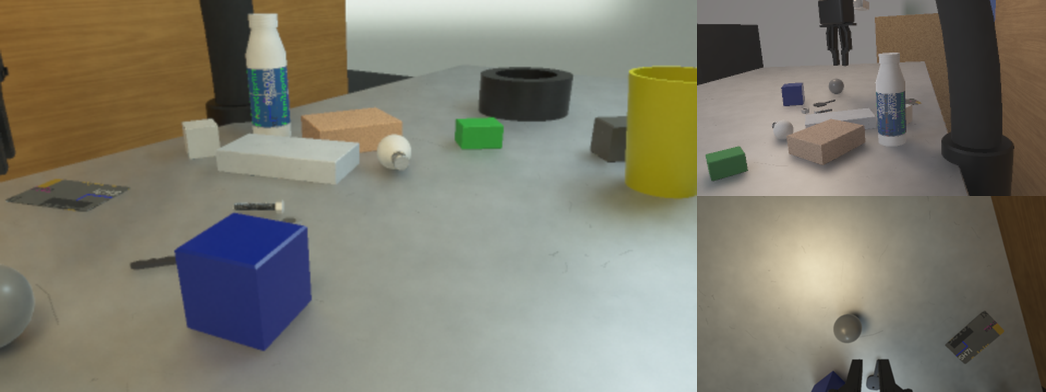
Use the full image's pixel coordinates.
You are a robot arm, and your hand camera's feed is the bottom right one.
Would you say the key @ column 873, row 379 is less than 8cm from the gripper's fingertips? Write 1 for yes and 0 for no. 0
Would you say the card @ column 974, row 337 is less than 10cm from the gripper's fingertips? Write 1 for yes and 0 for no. 0
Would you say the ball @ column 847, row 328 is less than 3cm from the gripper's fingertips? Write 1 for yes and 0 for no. 0
